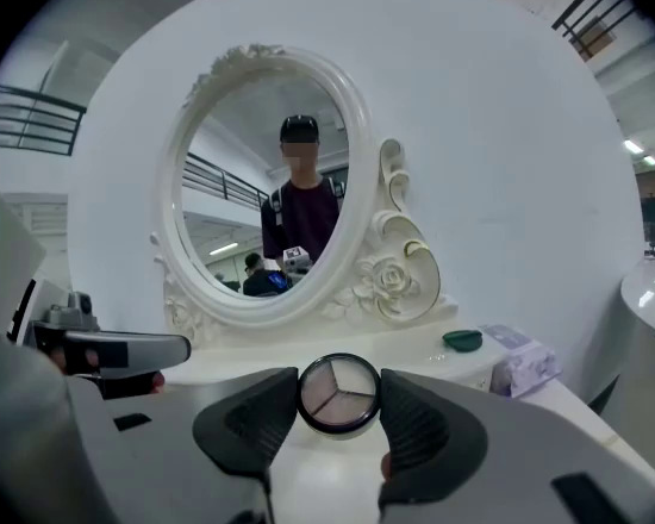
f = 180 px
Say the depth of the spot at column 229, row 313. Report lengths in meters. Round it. Approx. 0.34 meters.
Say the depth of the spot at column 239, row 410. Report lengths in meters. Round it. Approx. 0.05 meters.
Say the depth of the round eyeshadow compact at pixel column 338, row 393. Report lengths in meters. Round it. Approx. 0.08 meters.
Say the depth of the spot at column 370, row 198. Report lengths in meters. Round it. Approx. 0.28 meters.
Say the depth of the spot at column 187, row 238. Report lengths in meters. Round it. Approx. 0.42 meters.
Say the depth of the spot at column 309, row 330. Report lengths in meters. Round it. Approx. 0.33 meters.
